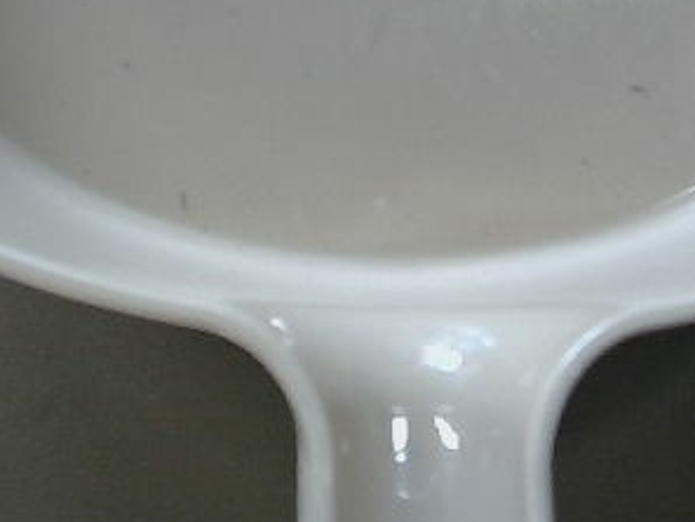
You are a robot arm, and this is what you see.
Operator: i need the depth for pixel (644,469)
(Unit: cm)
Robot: 20.7cm.
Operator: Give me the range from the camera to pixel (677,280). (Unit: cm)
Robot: 16.1cm.
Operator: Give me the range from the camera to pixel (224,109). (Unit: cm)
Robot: 20.0cm.
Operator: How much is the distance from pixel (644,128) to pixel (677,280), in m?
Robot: 0.050m.
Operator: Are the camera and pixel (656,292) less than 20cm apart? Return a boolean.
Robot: True
